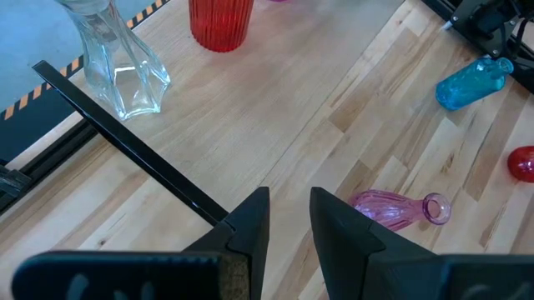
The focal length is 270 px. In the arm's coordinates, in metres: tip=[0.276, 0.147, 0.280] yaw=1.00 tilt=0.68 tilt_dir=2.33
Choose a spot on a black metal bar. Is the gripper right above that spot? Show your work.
Black metal bar: at (108, 126)
Going straight down, the gripper lands at: (238, 226)
Error right in the image ≈ -0.118 m
Error up in the image ≈ 0.069 m
Image right, in the arm's axes = (cos(yaw), sin(yaw)) = (cos(1.00), sin(1.00)) = (0.540, 0.841)
Image up, in the arm's axes = (-sin(yaw), cos(yaw)) = (-0.841, 0.540)
Move = error right * image right + error up * image up = -0.118 * (0.540, 0.841) + 0.069 * (-0.841, 0.540) = (-0.122, -0.062) m
New position = tip + move = (0.276, 0.147) + (-0.122, -0.062) = (0.154, 0.085) m
Distance to move = sqrt((-0.122)^2 + (-0.062)^2) = 0.137 m
Lined up (within 0.02 m)? 0.137 >= 0.02, so no
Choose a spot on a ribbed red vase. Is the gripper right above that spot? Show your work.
Ribbed red vase: at (219, 17)
Going straight down, the gripper lands at: (238, 226)
Error right in the image ≈ -0.038 m
Error up in the image ≈ 0.174 m
Image right, in the arm's axes = (cos(yaw), sin(yaw)) = (cos(1.00), sin(1.00)) = (0.540, 0.841)
Image up, in the arm's axes = (-sin(yaw), cos(yaw)) = (-0.841, 0.540)
Move = error right * image right + error up * image up = -0.038 * (0.540, 0.841) + 0.174 * (-0.841, 0.540) = (-0.167, 0.062) m
New position = tip + move = (0.276, 0.147) + (-0.167, 0.062) = (0.109, 0.209) m
Distance to move = sqrt((-0.167)^2 + 0.062^2) = 0.178 m
Lined up (within 0.02 m)? 0.178 >= 0.02, so no
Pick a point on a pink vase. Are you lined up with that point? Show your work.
Pink vase: at (395, 211)
Going straight down, the gripper lands at: (238, 226)
Error right in the image ≈ 0.193 m
Error up in the image ≈ 0.017 m
Image right, in the arm's axes = (cos(yaw), sin(yaw)) = (cos(1.00), sin(1.00)) = (0.540, 0.841)
Image up, in the arm's axes = (-sin(yaw), cos(yaw)) = (-0.841, 0.540)
Move = error right * image right + error up * image up = 0.193 * (0.540, 0.841) + 0.017 * (-0.841, 0.540) = (0.090, 0.171) m
New position = tip + move = (0.276, 0.147) + (0.090, 0.171) = (0.366, 0.318) m
Distance to move = sqrt(0.090^2 + 0.171^2) = 0.193 m
Lined up (within 0.02 m)? 0.193 >= 0.02, so no
